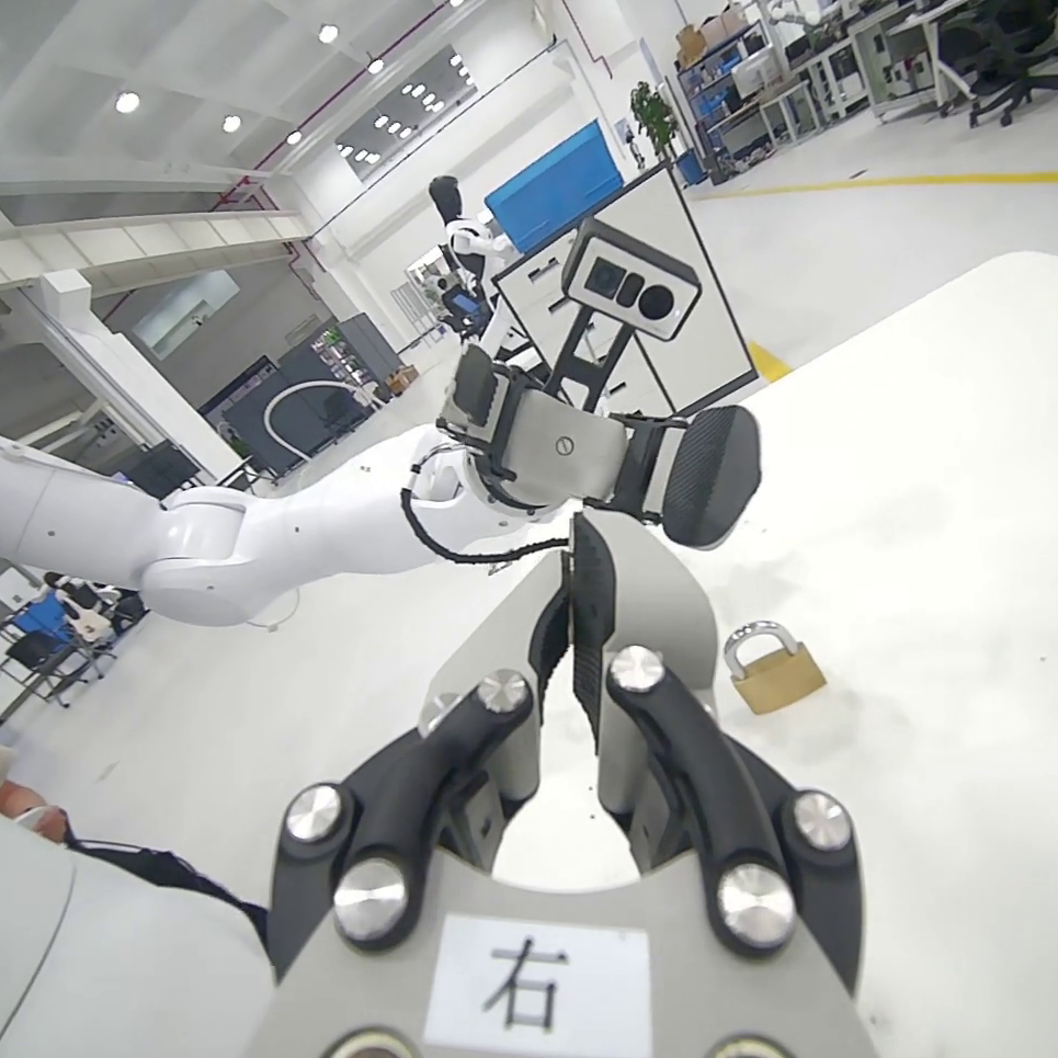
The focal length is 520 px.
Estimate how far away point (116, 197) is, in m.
4.61
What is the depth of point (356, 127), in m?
5.84
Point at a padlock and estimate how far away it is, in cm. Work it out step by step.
Location: (772, 671)
Edge pixels: (733, 686), (802, 644)
Apparent size = √((802 - 733)² + (686 - 644)²) = 81 px
True size ≈ 4.3 cm
Distance from the camera = focal length × true size / apparent size = 520 × 4.3 / 81 = 27.6 cm
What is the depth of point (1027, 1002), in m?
0.15
